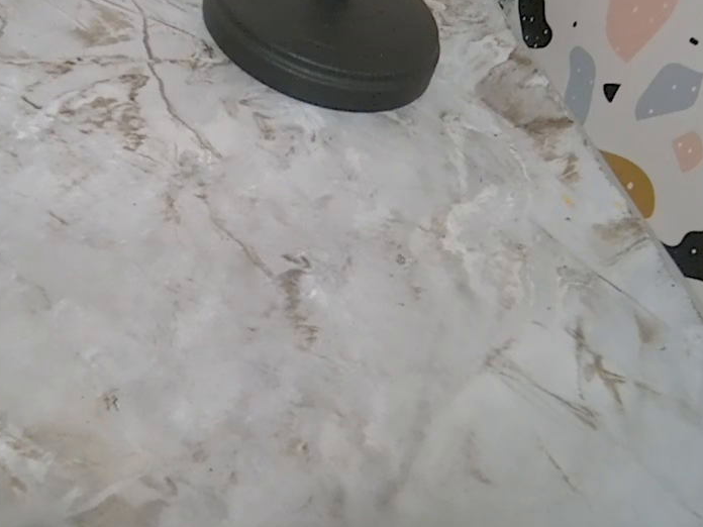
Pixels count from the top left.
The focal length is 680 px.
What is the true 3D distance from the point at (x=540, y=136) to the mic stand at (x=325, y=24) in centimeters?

About 11cm.

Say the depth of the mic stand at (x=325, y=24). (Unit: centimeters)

About 30cm.

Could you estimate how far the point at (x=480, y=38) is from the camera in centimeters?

About 38cm.

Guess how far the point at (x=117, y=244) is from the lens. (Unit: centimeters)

About 21cm.

